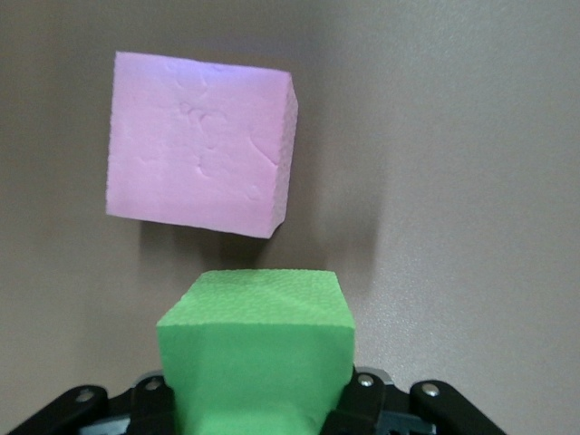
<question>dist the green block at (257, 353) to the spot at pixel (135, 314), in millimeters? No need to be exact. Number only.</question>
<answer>122</answer>
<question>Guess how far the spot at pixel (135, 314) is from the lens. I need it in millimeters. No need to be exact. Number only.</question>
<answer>196</answer>
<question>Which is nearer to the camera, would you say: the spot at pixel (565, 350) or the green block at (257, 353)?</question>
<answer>green block at (257, 353)</answer>
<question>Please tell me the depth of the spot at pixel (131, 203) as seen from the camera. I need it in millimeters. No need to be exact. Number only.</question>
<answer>129</answer>
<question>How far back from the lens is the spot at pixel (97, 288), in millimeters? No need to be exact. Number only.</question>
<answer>197</answer>
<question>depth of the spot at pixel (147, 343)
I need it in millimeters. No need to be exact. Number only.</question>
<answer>197</answer>
